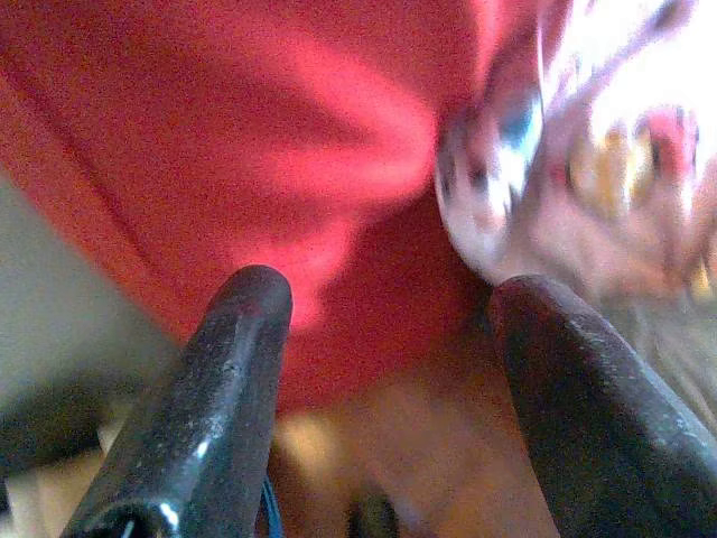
Distance from the spot at pixel (280, 317) to the spot at pixel (592, 87) (cm)?
35.0 cm.
Distance from the spot at pixel (678, 165) to the spot at pixel (480, 238) (cm)?
14.9 cm.
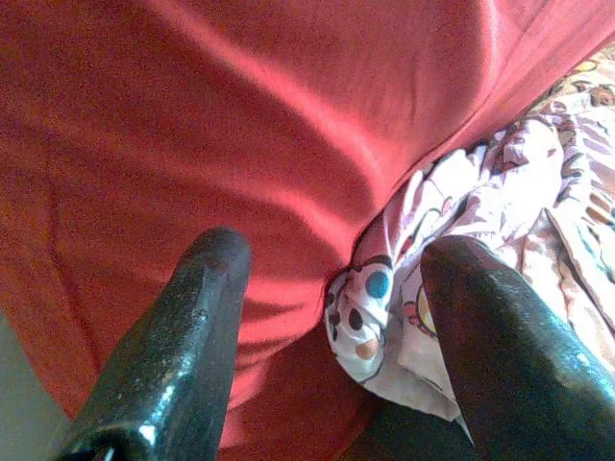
Distance from the spot at pixel (86, 27) to the spot at pixel (203, 139) (cm)?
4.2 cm.
Distance from the spot at pixel (103, 82) to the spot at pixel (31, 46) (cm)?
1.6 cm.
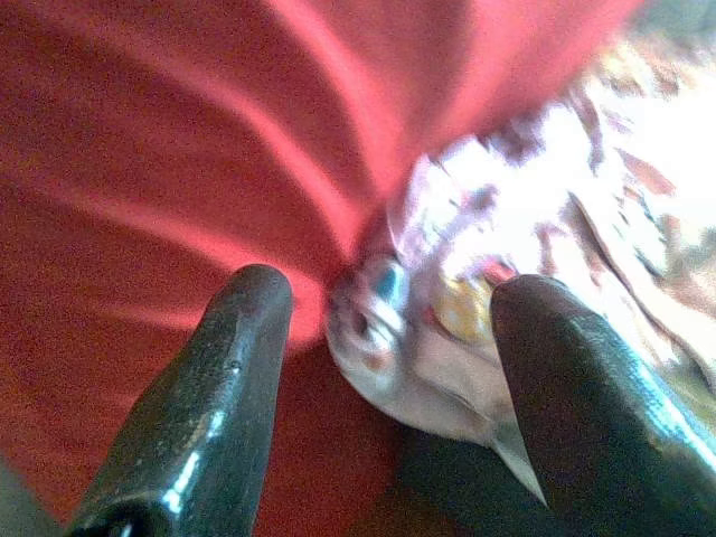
Distance from the spot at pixel (262, 320) to the spot at pixel (599, 442) (cm)?
5.4 cm.
Distance from the spot at pixel (201, 360) to the spot at pixel (552, 286) (cm)?
6.5 cm.
